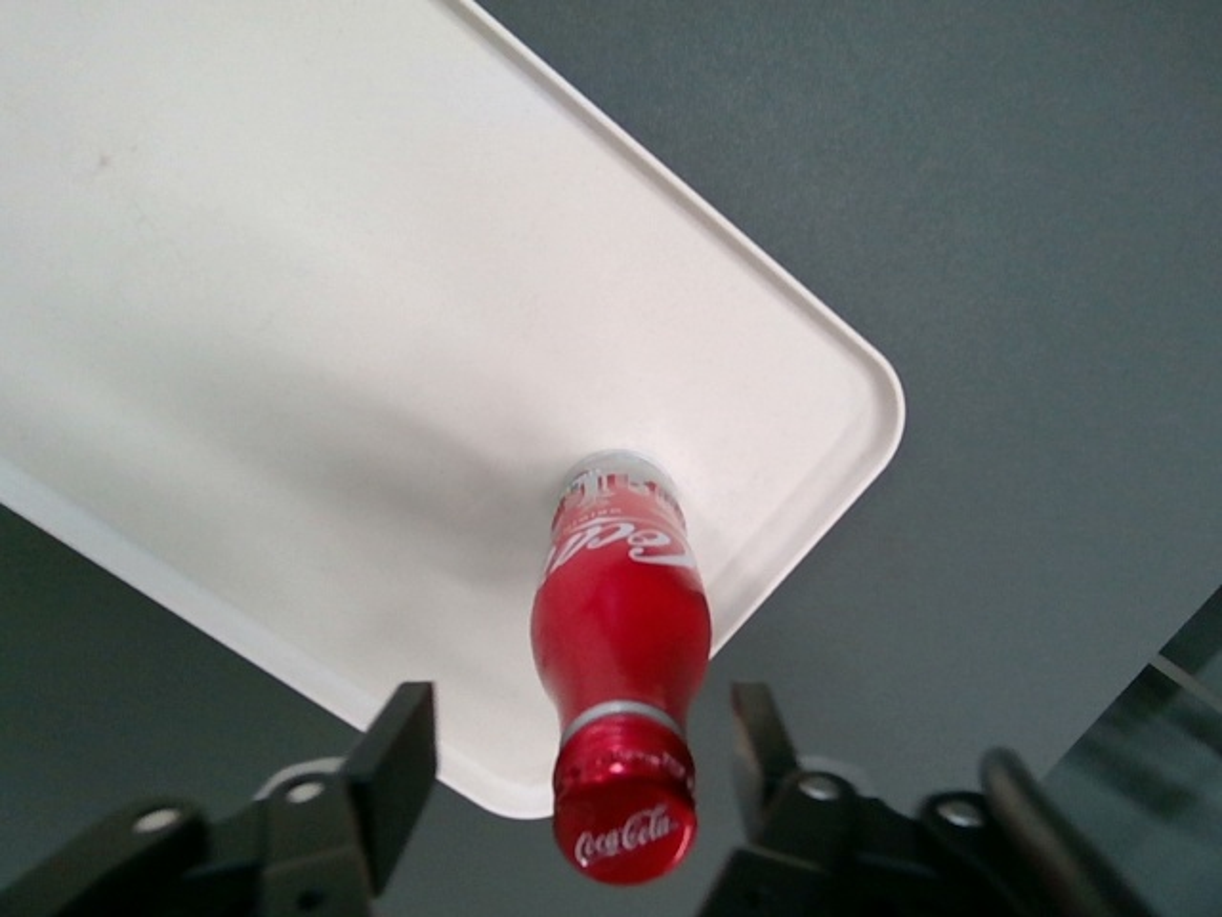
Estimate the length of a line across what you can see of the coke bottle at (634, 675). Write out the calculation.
Physical span ≈ 4.2 cm
Opposite edges: (539, 675), (703, 675)
Apparent span = 703 - 539 = 164 px
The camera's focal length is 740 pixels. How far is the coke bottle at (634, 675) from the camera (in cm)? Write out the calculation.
Depth = focal length * physical span / apparent span = 740 * 4.2 / 164 = 19.0 cm
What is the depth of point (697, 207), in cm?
27.2
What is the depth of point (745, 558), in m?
0.310
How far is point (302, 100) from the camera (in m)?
0.259
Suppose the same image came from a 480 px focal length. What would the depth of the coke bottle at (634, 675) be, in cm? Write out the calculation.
Depth = focal length * physical span / apparent span = 480 * 4.2 / 164 = 12.3 cm
